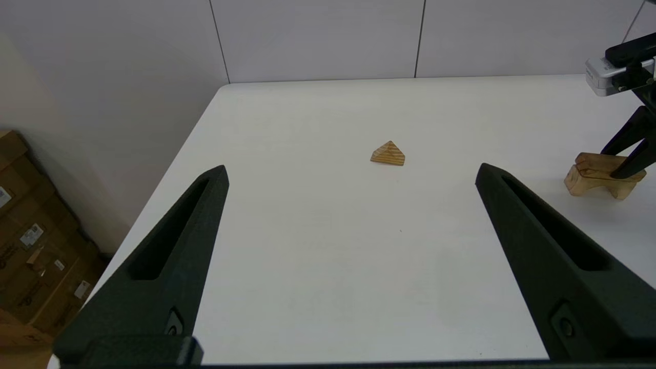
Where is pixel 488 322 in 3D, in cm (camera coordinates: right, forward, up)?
(14.0, 29.6, -12.0)

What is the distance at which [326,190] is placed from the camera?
1.438 ft

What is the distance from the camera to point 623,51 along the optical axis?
1.015ft

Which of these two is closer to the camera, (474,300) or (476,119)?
(474,300)

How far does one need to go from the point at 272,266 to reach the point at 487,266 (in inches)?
8.81

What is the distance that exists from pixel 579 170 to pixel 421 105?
281 millimetres

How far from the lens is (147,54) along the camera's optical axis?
668 millimetres

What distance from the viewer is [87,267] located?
116.5cm

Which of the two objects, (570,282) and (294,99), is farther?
(294,99)

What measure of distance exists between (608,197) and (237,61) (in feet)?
2.179

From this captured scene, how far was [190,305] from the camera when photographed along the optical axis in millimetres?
80

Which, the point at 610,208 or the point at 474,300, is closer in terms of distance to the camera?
the point at 474,300

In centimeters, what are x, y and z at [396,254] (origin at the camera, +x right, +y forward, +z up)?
(6.9, 35.5, -7.1)

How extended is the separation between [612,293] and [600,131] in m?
0.601

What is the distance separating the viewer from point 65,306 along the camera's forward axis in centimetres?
106.2

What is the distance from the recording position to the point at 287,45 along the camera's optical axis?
658 mm

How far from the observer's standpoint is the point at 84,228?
45.15 inches

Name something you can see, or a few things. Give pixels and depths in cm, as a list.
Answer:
- arched block (581, 185): 40.4 cm
- rectangular block (594, 164): 39.1 cm
